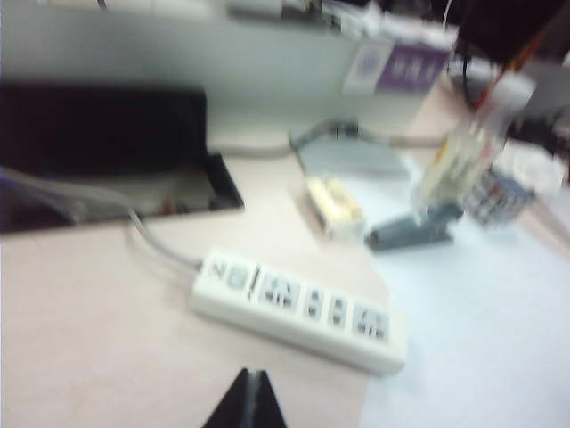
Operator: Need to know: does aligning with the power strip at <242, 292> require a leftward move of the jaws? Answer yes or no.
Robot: Yes
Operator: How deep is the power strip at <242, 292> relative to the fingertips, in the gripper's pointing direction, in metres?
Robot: About 0.209 metres
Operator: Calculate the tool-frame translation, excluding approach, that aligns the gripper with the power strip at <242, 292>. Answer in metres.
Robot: Left 0.036 metres and down 0.149 metres
